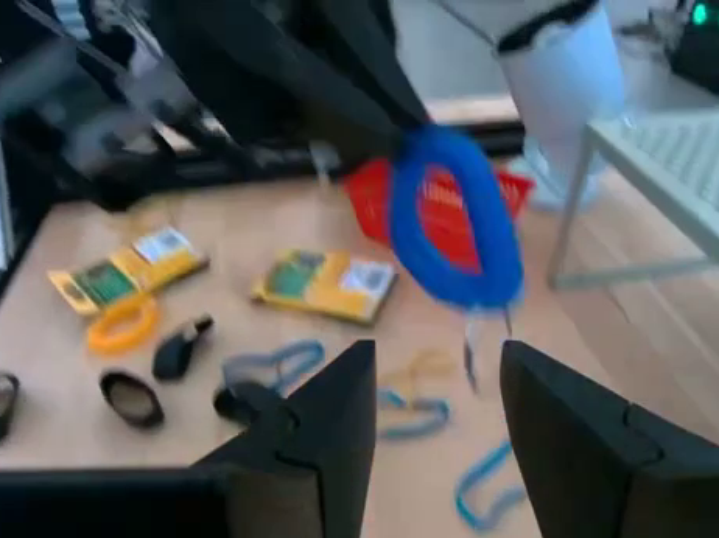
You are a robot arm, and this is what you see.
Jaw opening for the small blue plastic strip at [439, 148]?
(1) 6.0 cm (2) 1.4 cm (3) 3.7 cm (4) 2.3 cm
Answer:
3
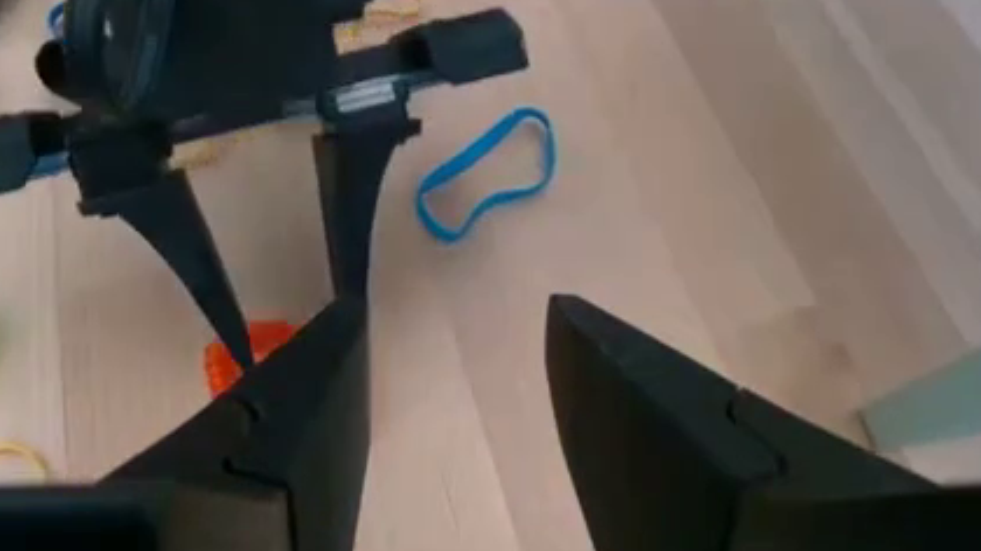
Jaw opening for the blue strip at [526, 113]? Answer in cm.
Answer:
2.9 cm.
